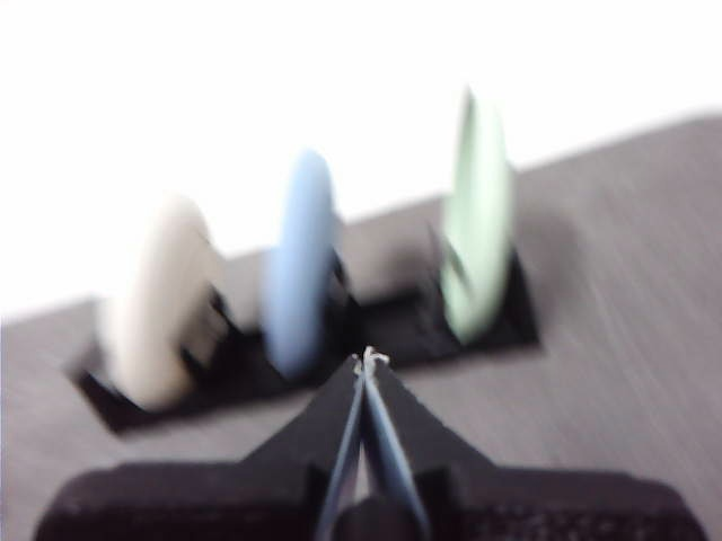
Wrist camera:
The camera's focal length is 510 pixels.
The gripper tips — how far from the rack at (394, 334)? The fingertips are 352 mm from the rack at (394, 334).
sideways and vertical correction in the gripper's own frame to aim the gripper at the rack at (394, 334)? The in-plane displacement from the gripper axis to the rack at (394, 334) amounts to 24 mm to the right and 161 mm down.
